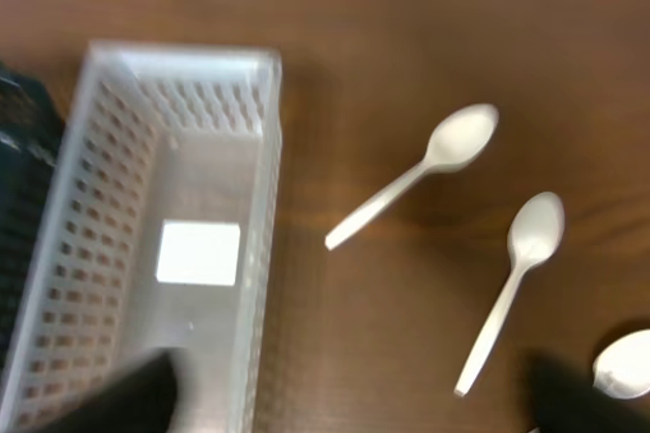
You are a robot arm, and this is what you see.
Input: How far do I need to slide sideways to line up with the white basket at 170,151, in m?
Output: About 0.145 m to the left.
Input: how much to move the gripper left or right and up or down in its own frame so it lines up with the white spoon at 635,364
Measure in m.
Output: To center the white spoon at 635,364 on the tool axis, the gripper moves 0.209 m to the right and 0.141 m down.
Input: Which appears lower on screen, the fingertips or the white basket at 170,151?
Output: The fingertips are lower in the frame.
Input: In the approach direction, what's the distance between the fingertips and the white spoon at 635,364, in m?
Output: 0.157 m ahead.
